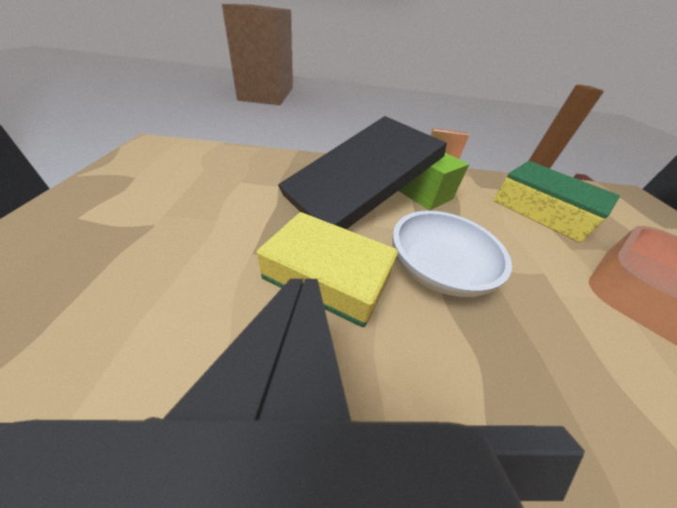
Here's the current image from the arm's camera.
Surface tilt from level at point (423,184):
90 degrees
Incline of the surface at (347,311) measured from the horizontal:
88 degrees
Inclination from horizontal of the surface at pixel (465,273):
0 degrees
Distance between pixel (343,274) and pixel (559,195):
26.8 cm
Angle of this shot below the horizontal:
44 degrees
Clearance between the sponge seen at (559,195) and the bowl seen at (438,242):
11.5 cm
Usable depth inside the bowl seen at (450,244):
2.1 cm
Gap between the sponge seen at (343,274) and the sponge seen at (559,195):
20.9 cm
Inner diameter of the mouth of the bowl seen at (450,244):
8.7 cm
